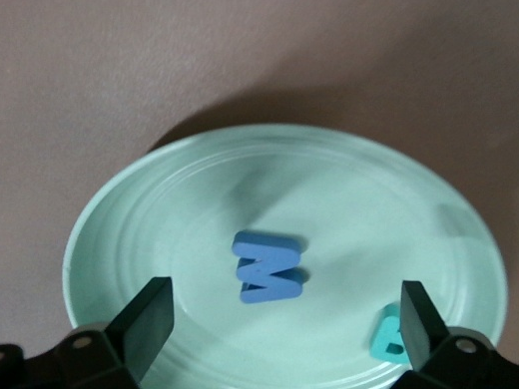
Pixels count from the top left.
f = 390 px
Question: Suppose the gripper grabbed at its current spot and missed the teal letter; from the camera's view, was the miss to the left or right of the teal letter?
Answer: left

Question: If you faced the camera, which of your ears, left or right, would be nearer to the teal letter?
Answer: left

